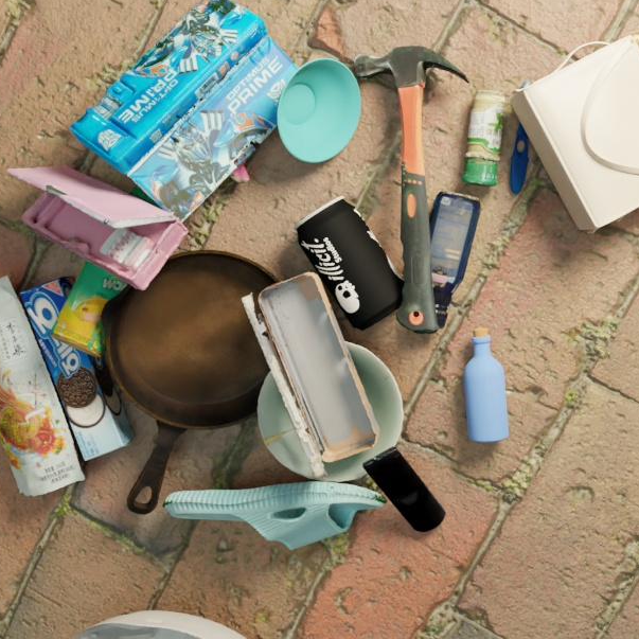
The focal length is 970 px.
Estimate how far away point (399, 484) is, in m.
1.139
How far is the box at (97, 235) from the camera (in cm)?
111.7
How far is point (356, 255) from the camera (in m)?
1.105
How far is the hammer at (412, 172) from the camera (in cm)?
111.1
